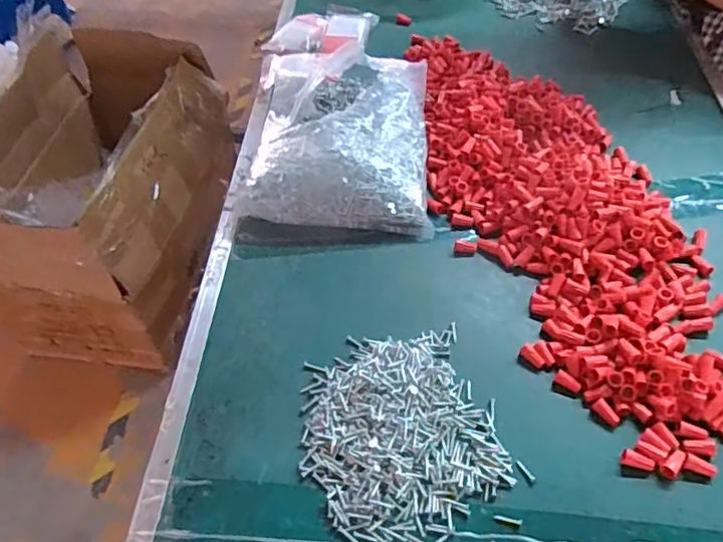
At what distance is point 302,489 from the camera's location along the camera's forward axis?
45.0 centimetres

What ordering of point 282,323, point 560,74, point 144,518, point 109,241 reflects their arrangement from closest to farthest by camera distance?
point 144,518 → point 282,323 → point 560,74 → point 109,241

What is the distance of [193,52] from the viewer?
4.588 feet

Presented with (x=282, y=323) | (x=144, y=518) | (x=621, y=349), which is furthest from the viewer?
(x=282, y=323)

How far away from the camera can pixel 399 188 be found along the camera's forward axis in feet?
1.989

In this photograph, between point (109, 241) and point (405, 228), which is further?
point (109, 241)

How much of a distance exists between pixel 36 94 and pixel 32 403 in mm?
717

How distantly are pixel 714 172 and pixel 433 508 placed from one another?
19.48 inches

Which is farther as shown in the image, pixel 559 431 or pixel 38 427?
pixel 38 427

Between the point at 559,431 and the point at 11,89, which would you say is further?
the point at 11,89

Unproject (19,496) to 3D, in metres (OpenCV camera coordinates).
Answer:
(-0.746, 0.492, 1.279)

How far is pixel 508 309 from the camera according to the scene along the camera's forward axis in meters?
0.553

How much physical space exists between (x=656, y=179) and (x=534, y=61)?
246mm

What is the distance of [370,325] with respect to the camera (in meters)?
0.552

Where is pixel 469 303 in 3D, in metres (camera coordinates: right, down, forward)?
(0.104, 0.031, 0.562)

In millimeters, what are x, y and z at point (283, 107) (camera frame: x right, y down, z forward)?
(-96, -201, 720)

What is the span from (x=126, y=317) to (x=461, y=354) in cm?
89.4

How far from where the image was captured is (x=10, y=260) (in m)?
1.140

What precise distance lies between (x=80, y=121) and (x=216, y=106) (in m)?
0.398

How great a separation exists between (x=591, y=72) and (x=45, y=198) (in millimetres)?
1133

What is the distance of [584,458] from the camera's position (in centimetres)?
45.8

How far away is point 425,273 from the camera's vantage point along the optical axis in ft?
1.936

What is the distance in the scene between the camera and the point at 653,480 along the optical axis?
0.447 meters
